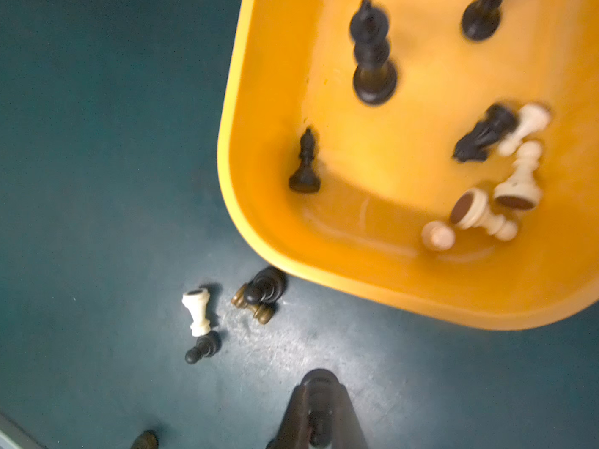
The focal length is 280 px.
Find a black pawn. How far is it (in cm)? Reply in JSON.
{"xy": [375, 75], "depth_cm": 15.0}
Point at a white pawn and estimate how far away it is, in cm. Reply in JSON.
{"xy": [535, 117], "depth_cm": 14.8}
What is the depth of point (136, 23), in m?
0.214
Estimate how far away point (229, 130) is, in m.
0.123
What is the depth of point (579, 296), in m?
0.099
